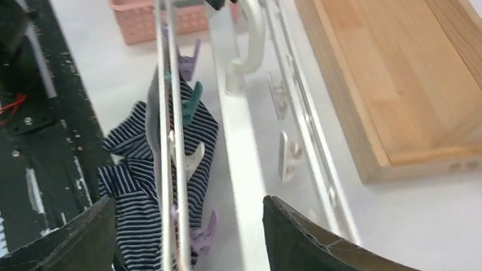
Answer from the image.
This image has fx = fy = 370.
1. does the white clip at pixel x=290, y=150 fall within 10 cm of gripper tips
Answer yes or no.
No
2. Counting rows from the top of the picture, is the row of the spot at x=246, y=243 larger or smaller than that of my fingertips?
Larger
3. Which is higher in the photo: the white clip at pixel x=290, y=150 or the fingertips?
The white clip at pixel x=290, y=150
